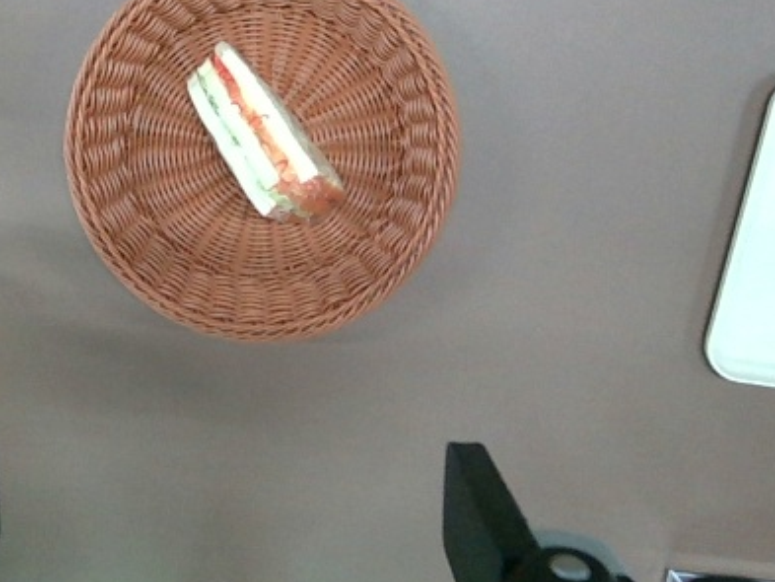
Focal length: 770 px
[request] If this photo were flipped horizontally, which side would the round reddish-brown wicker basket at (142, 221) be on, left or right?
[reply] right
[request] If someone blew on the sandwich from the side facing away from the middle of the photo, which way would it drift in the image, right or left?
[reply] right
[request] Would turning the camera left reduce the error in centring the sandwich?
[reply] yes
